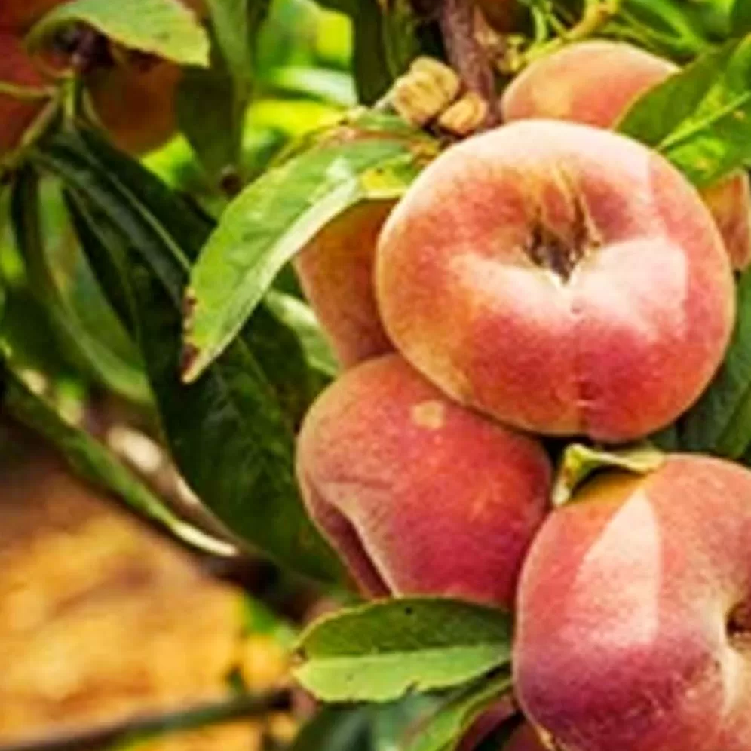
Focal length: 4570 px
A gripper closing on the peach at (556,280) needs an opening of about 2.5 inches.
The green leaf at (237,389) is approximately 1.2 inches in width.
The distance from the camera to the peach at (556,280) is 32.4 inches.
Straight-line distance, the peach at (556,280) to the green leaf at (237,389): 6.7 inches.
